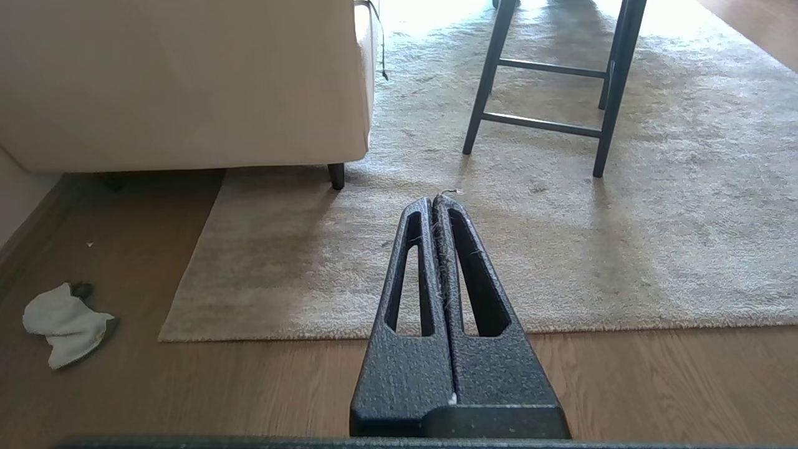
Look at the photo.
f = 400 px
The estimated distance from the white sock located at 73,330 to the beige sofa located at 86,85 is 50.2 cm.
